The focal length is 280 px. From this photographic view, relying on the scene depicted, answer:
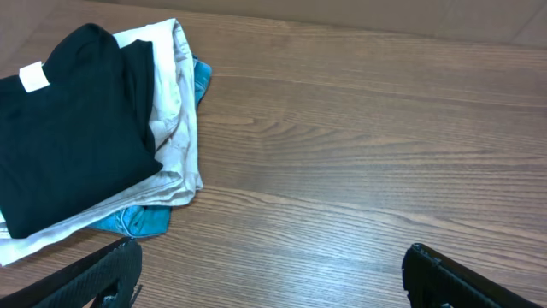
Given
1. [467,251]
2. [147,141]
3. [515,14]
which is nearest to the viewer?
[147,141]

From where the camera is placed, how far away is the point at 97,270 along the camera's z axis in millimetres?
72

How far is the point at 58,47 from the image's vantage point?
338 millimetres

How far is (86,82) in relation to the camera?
0.316m

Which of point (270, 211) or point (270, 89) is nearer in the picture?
point (270, 211)

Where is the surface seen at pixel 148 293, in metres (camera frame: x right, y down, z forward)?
(-0.149, 0.164, 0.325)

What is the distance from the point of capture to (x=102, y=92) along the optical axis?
301mm

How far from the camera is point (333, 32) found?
552mm

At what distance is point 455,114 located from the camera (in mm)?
458

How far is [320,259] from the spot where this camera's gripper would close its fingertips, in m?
0.275

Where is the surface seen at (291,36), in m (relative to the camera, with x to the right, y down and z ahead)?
(0.032, -0.233, 0.545)

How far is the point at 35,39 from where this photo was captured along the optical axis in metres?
0.536

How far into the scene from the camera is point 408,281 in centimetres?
9.3

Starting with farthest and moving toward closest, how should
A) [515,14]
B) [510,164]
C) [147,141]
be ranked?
[515,14]
[510,164]
[147,141]

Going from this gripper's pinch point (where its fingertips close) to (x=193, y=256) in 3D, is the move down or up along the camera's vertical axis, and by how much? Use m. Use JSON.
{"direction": "down", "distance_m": 0.094}

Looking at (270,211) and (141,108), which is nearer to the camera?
(141,108)

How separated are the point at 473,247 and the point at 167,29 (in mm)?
507

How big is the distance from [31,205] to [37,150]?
0.181ft

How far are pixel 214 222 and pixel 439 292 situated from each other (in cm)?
32.1

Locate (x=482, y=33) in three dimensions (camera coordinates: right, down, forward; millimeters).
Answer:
(401, -232, 529)

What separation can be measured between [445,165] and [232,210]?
320mm

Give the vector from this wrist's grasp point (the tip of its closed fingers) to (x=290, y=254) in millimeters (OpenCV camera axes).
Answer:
(21, 92, 254)

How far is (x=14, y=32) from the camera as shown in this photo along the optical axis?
51.7cm

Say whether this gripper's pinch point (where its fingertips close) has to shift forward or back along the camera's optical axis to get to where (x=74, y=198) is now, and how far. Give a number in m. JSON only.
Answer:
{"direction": "forward", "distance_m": 0.179}

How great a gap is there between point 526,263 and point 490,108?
0.250 metres

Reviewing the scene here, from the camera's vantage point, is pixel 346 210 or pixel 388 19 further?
pixel 388 19
